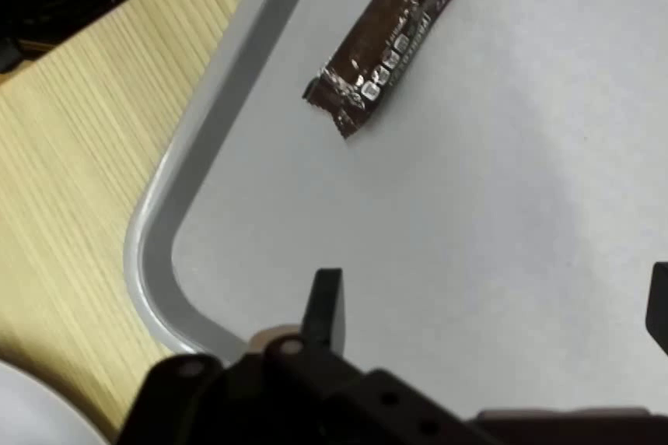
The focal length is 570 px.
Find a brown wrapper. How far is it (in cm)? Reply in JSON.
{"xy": [358, 77], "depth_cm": 26.3}
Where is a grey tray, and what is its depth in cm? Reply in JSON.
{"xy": [628, 122], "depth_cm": 28.0}
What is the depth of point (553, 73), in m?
0.280
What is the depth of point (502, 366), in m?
0.308
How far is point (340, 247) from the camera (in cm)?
30.7
